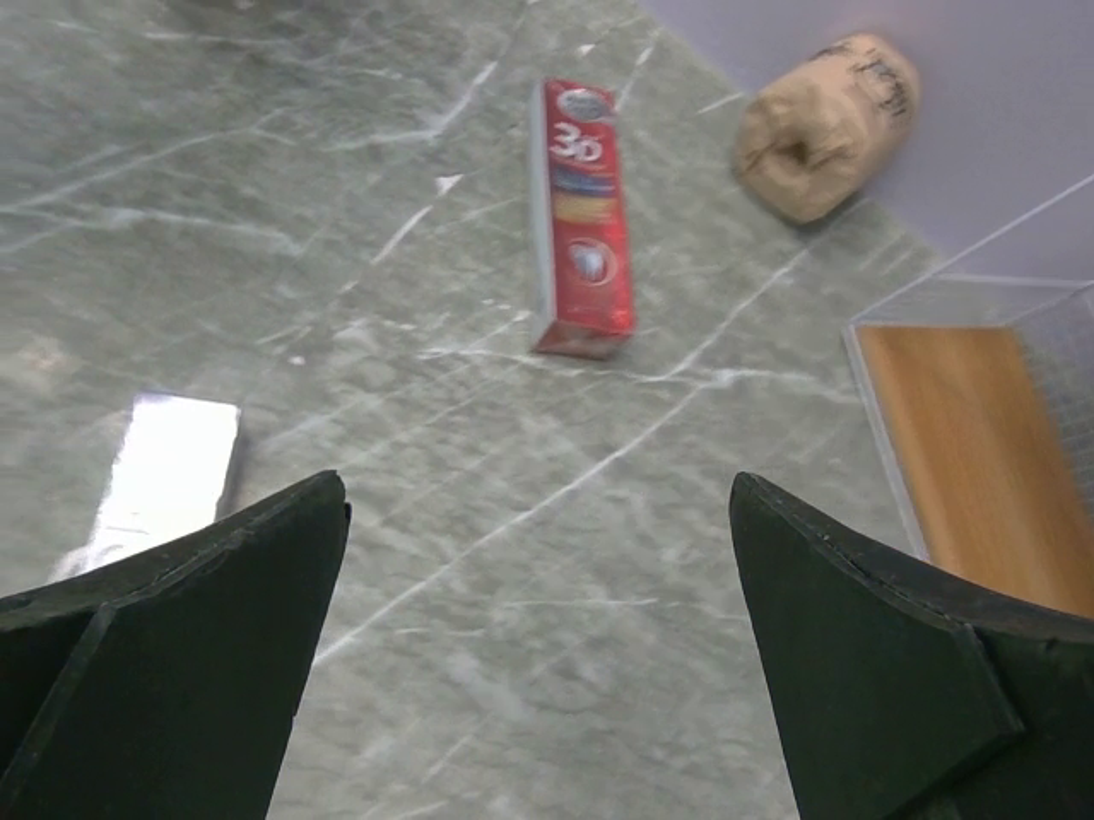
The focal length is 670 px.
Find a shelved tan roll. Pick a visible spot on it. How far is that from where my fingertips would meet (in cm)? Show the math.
Where the fingertips would meet: at (535, 489), depth ≈ 14.9 cm
Shelved tan roll: at (817, 132), depth ≈ 47.9 cm
Forward = object depth − fingertip depth = 47.9 − 14.9 = 33.0 cm
Right of the fingertips ≈ 19.0 cm
Down from the fingertips ≈ -21.5 cm
Straight-line distance = √(forward² + right² + down²) = √(33.0² + 19.0² + (-21.5)²) = 43.7 cm
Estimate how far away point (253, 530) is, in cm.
10.7
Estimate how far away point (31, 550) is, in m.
0.30
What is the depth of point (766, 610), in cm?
12.3
